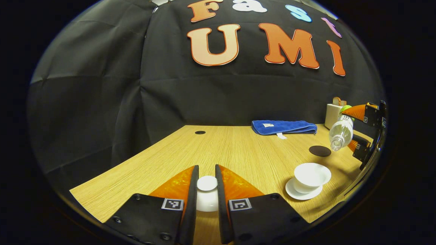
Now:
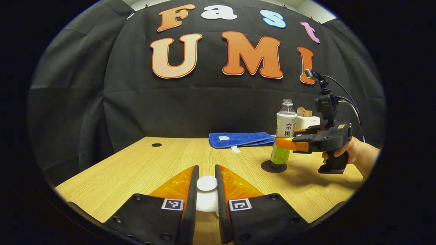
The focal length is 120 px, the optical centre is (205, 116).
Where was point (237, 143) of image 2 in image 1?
[282, 130]
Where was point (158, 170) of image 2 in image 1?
[212, 156]
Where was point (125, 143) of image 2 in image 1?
[163, 132]
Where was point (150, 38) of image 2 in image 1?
[184, 29]
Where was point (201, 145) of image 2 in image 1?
[246, 132]
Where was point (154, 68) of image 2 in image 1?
[195, 56]
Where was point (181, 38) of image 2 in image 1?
[219, 27]
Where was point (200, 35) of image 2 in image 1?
[238, 26]
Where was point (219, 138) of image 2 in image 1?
[264, 125]
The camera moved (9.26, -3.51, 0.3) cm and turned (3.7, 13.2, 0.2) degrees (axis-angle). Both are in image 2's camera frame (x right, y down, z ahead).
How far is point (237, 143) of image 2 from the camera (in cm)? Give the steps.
Same point in image 1: (282, 130)
Lens distortion: too large to triangulate
Depth ≈ 54.2 cm
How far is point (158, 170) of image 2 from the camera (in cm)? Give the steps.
Same point in image 1: (212, 156)
Lens distortion: too large to triangulate
Depth ≈ 33.4 cm
